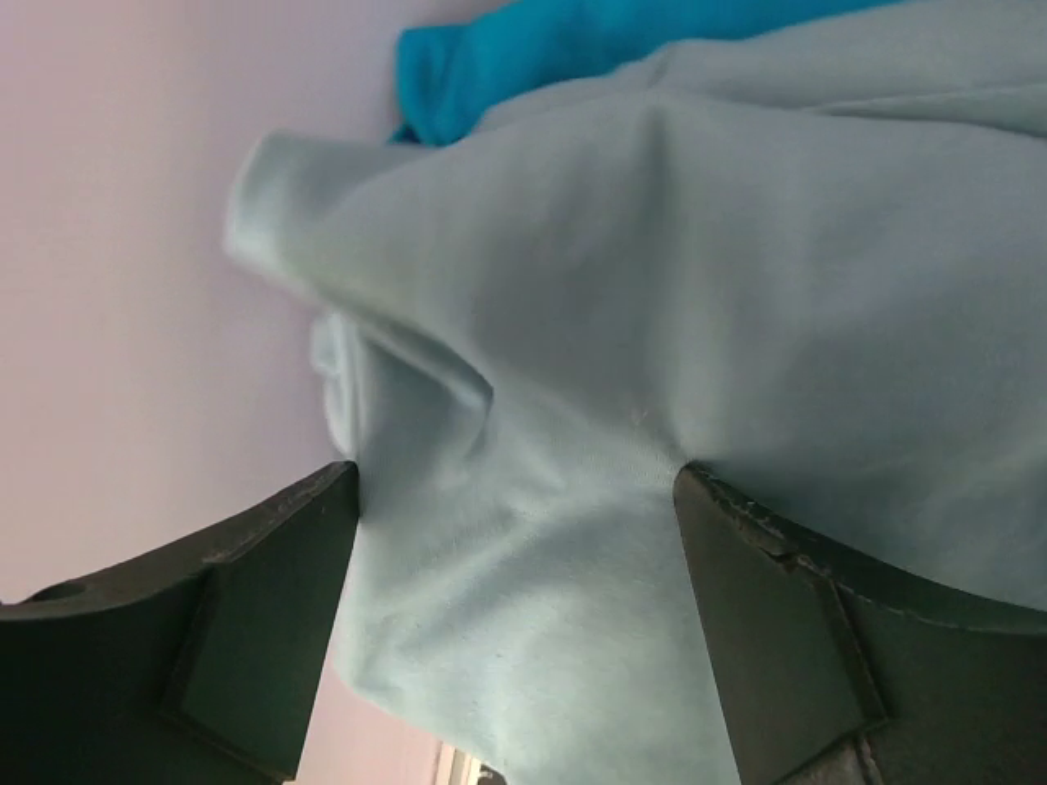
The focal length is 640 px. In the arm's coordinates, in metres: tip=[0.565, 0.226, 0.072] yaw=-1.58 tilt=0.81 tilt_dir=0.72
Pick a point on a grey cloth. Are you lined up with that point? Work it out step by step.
Grey cloth: at (754, 260)
Going straight down, the gripper lands at: (517, 481)
Gap right in the picture ≈ 0.047 m
Gap up in the picture ≈ 0.052 m
Picture right, in the arm's axes = (cos(yaw), sin(yaw)) = (cos(-1.58), sin(-1.58)) = (-0.009, -1.000)
Picture up, in the arm's axes = (-sin(yaw), cos(yaw)) = (1.000, -0.009)
Move = gap right × picture right + gap up × picture up = 0.047 × (-0.009, -1.000) + 0.052 × (1.000, -0.009) = (0.052, -0.047) m
Target = tip + move = (0.565, 0.226) + (0.052, -0.047) = (0.617, 0.179) m
Distance to move = √(0.052² + (-0.047)²) = 0.070 m
Lined up (within 0.02 m)? 0.070 ≥ 0.02, so no
